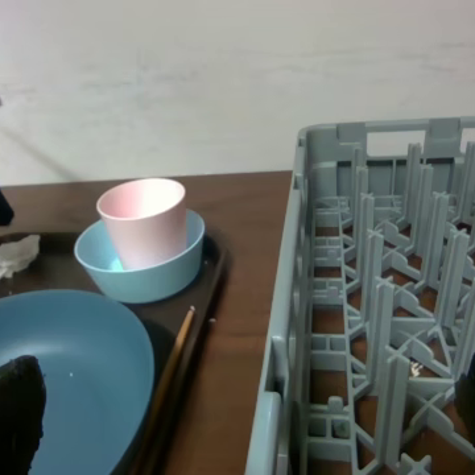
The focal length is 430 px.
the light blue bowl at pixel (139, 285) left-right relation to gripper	Left
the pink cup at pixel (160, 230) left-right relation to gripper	Left
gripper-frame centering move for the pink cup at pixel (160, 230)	7.1 centimetres left, 7.0 centimetres down
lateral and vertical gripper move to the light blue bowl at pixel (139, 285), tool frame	9.1 centimetres left, 11.6 centimetres down
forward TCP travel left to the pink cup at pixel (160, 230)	24.8 centimetres
